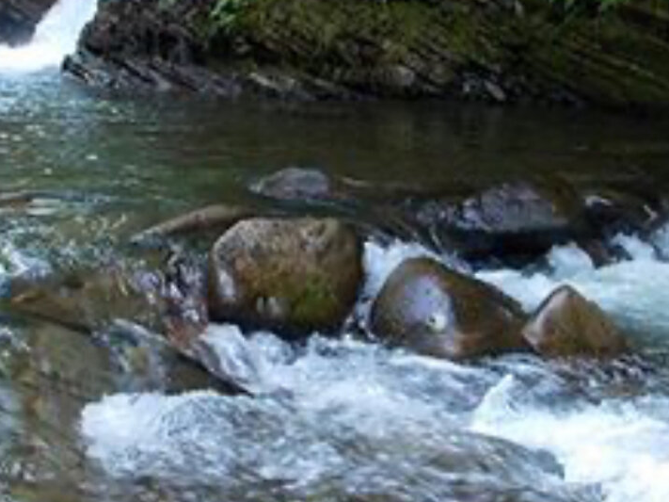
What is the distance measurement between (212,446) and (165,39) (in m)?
9.89

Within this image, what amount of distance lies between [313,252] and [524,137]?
13.6ft

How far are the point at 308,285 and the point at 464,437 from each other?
5.05 feet

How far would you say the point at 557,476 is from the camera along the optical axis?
430 centimetres

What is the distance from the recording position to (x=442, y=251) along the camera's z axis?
7015 mm

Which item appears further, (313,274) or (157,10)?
(157,10)

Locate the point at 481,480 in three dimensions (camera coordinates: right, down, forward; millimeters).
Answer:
(540, 839, 4248)

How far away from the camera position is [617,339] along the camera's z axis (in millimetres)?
5555

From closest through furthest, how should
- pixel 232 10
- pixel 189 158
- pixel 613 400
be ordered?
pixel 613 400 < pixel 189 158 < pixel 232 10

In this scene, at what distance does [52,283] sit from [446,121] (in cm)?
540

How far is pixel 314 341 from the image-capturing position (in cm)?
575

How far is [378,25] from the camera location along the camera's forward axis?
11.9 meters

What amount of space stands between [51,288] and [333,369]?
1.50 m

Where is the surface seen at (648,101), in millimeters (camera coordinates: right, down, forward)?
(2896, -1377, 10413)

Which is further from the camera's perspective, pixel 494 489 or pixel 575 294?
pixel 575 294

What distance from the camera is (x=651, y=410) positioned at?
4.85m

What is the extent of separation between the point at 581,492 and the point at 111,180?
492 cm

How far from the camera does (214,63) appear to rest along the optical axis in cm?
1305

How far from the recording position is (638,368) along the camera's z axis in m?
5.35

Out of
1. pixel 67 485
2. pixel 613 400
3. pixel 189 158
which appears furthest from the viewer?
pixel 189 158

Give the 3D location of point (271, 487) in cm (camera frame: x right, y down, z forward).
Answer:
(-22, 83, 414)

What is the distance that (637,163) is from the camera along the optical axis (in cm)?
864
